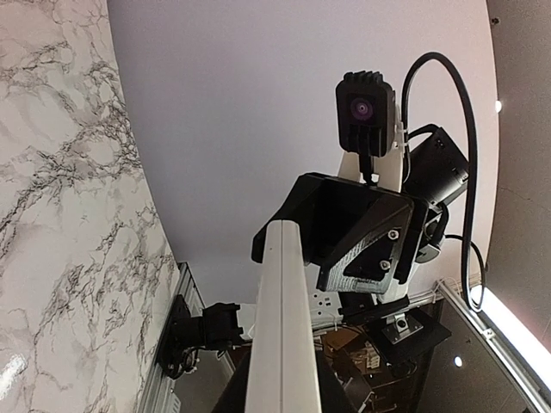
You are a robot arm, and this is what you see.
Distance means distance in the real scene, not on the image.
Question: I'm wondering how far point <61, 172> is from point <283, 288>.
Answer: roughly 362 mm

Question: What's the front-to-back distance from point <90, 96> to point <323, 298>, relative to the camera?
Answer: roughly 127 mm

Question: Which is nearer to the camera, would you say: point <283, 288> or point <61, 172>?
Answer: point <283, 288>

